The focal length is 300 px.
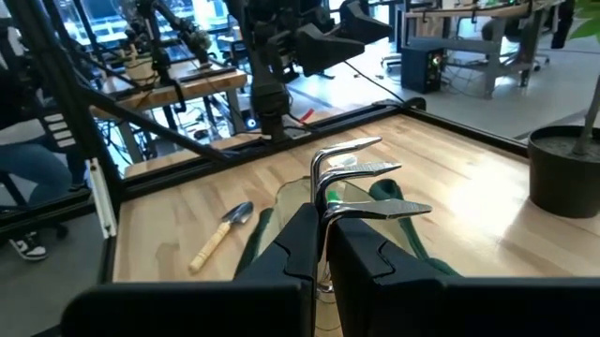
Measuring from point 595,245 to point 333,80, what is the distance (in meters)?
4.383

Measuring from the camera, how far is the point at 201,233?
0.501 meters

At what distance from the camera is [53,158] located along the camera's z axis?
181.0cm

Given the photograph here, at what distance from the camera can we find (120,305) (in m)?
0.034

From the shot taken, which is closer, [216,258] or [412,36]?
[216,258]

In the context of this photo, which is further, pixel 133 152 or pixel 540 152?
pixel 133 152

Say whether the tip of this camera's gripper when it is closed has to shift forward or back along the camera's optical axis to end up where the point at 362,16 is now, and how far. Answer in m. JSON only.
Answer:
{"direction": "forward", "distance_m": 0.284}

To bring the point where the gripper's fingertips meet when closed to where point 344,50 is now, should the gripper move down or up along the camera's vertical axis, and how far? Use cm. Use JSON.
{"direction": "up", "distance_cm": 15.1}

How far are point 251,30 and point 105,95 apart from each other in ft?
0.959

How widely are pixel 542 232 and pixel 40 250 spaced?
2.318 m

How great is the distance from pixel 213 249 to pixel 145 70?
160.6 cm

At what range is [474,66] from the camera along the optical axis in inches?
131.79

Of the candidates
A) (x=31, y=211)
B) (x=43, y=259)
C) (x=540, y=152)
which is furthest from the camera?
(x=43, y=259)

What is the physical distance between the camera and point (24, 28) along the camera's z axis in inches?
18.00

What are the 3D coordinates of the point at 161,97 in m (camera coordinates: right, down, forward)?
(-0.680, -0.336, 1.509)

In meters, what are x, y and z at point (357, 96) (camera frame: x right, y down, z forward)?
(0.712, -0.824, 3.665)

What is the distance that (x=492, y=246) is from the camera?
1.306ft

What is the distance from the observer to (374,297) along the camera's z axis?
61 mm

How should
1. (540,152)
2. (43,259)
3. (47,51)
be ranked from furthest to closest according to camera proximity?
(43,259) > (47,51) > (540,152)

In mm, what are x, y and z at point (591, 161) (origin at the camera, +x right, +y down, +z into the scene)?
(355, -4, 365)

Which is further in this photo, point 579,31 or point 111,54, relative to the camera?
point 111,54

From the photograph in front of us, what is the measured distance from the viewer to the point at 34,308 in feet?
4.719

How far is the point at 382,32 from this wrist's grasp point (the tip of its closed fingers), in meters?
0.341

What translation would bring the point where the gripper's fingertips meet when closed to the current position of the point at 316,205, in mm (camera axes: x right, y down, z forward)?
(-5, -5, -7)

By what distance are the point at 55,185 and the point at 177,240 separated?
1.858 meters

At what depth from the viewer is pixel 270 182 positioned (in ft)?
2.029

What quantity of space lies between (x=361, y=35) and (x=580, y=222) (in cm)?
39.4
